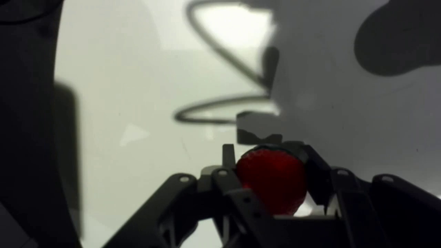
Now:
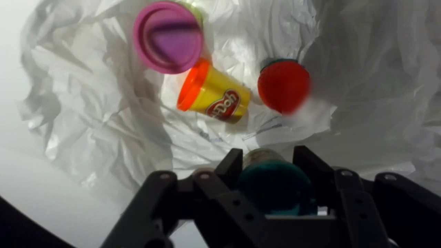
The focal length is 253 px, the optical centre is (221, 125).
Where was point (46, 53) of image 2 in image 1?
out of view
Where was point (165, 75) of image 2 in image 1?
out of view
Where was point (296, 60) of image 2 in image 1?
out of view
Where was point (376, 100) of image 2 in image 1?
out of view
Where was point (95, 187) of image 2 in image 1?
out of view
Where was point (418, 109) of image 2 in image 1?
out of view
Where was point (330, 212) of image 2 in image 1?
on the gripper
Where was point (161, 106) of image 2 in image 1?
out of view
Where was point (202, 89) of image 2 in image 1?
out of view
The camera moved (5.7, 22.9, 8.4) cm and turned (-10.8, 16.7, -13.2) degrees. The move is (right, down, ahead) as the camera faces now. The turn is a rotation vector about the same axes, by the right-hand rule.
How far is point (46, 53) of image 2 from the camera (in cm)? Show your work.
Match in image 1: out of view, so can't triangulate
Depth ~ 15.0 cm
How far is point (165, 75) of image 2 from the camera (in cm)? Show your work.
Match in image 1: out of view, so can't triangulate
Depth ~ 25.2 cm
